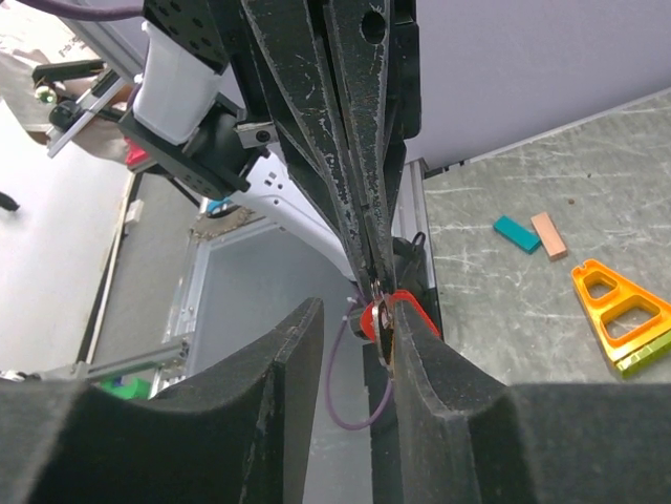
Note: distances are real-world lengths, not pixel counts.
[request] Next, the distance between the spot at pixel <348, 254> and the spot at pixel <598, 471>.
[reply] 12.1 cm
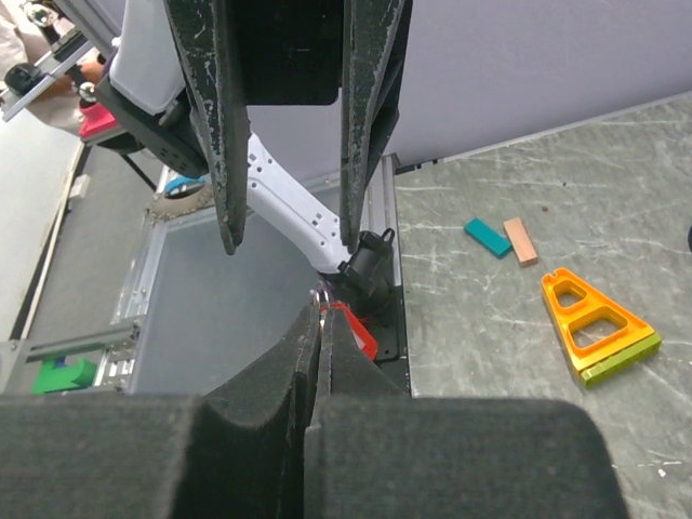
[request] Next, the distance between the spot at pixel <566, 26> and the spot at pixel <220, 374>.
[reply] 73.5 cm
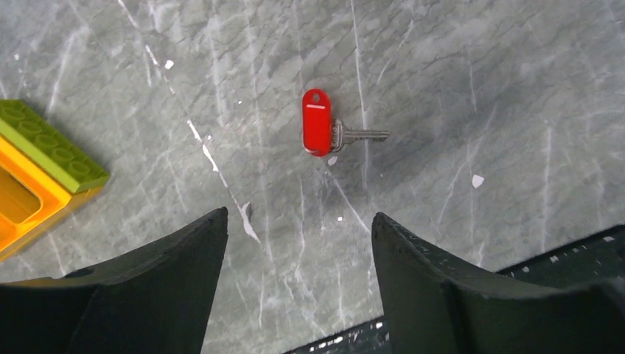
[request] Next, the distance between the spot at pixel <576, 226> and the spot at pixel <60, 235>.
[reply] 42.3 cm
